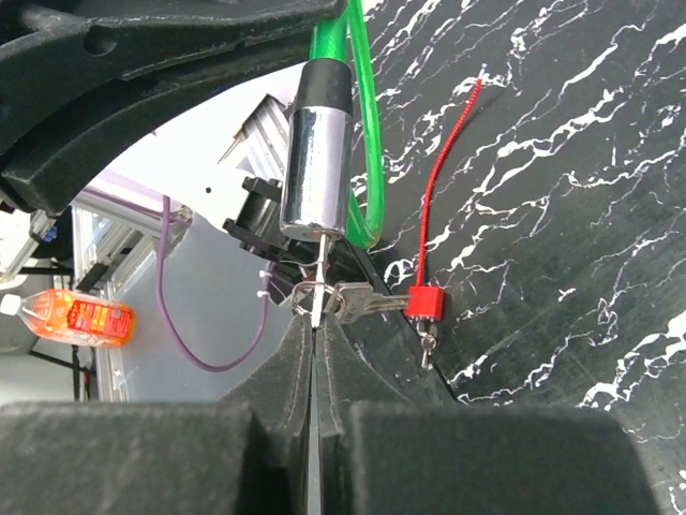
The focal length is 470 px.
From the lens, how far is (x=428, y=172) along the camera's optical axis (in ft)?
1.733

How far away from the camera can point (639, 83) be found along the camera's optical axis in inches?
16.43

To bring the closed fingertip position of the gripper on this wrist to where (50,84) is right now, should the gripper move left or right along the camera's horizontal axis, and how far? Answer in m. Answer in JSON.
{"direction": "left", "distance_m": 0.070}

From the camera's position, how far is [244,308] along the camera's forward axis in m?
0.653

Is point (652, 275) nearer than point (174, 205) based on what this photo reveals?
Yes

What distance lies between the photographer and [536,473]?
3.1 cm

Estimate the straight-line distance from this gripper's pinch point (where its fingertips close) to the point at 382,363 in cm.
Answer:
35.8

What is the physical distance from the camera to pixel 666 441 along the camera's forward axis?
331mm

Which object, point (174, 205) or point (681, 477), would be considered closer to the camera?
point (681, 477)

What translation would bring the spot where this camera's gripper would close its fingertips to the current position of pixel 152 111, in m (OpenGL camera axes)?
(-0.054, 0.069, -0.003)

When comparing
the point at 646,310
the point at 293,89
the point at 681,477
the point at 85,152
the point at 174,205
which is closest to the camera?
the point at 85,152

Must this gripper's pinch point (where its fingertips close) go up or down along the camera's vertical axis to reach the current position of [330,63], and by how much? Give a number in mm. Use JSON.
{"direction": "up", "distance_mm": 82}

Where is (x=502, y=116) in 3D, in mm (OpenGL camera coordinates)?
(165, 147, -493)

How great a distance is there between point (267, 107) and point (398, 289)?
0.432 meters

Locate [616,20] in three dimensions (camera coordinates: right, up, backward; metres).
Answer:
(0.257, 0.222, -0.447)

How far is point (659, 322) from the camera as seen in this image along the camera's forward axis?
13.98 inches

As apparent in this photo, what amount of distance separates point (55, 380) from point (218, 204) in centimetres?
239.8

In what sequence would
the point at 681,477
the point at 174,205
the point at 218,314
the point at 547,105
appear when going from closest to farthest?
the point at 681,477 → the point at 547,105 → the point at 218,314 → the point at 174,205

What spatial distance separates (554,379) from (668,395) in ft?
0.248

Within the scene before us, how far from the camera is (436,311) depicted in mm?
454

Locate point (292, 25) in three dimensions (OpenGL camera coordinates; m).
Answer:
(-0.017, 0.075, -0.149)

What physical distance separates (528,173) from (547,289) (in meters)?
0.117

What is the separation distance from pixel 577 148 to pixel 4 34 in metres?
0.439

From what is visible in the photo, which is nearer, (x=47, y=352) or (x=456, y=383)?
(x=456, y=383)

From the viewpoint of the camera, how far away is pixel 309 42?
0.519 ft

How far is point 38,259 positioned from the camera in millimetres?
1354

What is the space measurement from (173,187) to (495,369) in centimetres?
34.6
